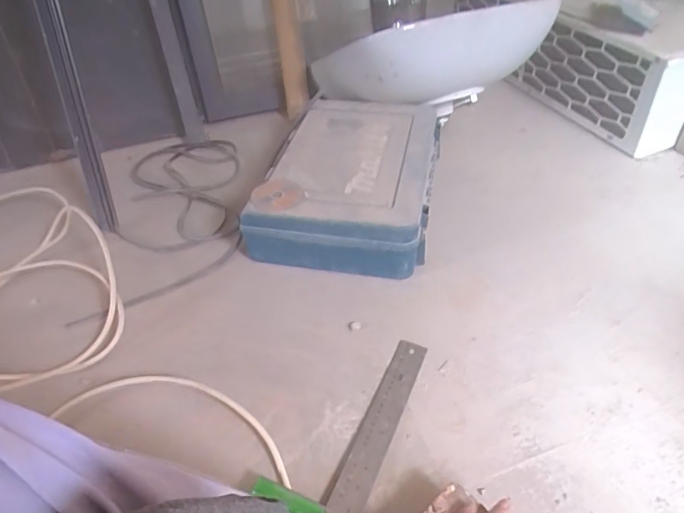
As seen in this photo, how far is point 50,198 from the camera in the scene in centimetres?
91.4

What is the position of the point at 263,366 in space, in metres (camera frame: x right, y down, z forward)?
(-0.116, 0.162, 0.704)

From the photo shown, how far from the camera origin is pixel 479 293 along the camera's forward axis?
78.8 centimetres

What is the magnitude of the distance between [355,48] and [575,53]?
1.806 ft

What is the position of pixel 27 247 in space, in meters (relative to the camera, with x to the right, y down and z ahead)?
(-0.601, -0.017, 0.917)

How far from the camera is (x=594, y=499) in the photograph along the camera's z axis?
54.5cm

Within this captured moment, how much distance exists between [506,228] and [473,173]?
17.5 centimetres

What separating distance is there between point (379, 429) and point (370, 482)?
0.069 m

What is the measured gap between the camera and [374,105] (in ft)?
3.362

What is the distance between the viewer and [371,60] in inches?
36.95

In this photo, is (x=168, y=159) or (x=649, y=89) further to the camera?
(x=168, y=159)

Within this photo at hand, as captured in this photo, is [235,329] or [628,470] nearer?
[628,470]

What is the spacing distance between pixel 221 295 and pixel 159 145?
496mm

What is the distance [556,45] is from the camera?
3.924 ft

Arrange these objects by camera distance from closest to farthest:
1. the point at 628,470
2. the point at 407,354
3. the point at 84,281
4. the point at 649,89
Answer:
the point at 628,470 < the point at 407,354 < the point at 84,281 < the point at 649,89

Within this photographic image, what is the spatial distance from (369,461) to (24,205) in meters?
0.803

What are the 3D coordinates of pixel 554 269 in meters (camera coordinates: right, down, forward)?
(0.364, 0.023, 0.821)

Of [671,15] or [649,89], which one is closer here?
[649,89]

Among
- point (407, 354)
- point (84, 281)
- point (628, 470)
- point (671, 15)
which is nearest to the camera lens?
point (628, 470)

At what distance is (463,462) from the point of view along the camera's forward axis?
0.582 meters

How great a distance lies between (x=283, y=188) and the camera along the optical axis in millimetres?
823

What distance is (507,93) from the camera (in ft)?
4.172

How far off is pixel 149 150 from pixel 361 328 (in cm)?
69.8
